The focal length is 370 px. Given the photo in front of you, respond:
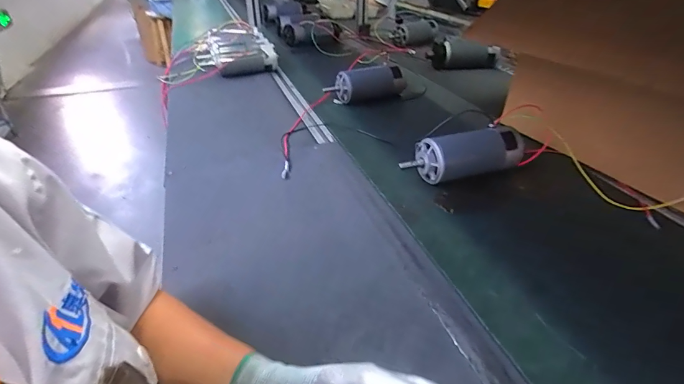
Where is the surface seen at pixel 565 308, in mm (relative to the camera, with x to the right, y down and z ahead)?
(268, 140, 444)

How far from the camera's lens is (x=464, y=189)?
2.167 feet

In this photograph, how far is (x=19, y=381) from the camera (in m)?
0.161

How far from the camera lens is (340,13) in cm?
223.6

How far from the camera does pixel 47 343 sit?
174mm

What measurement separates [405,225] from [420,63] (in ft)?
3.049

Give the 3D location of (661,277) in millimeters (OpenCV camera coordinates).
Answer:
(426, 114, 495)

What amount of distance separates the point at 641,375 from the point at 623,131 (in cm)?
39.9

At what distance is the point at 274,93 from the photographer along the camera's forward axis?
111.6cm

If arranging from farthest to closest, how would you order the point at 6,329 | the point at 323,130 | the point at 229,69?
the point at 229,69 → the point at 323,130 → the point at 6,329

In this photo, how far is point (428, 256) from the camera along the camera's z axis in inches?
20.16

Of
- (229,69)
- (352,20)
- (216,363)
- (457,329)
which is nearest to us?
(216,363)

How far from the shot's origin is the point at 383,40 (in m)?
1.566

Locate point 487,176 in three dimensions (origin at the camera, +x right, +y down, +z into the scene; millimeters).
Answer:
(271, -30, 693)

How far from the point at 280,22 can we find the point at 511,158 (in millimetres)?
1363

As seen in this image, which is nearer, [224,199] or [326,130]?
[224,199]

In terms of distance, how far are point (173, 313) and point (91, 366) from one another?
0.485 feet

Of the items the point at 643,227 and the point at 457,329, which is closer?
the point at 457,329

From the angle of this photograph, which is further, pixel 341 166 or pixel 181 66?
pixel 181 66

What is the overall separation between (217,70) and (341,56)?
472 millimetres

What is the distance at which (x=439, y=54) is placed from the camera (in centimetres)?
129.6

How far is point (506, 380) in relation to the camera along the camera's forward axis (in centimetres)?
37.0

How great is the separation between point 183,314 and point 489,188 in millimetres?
534
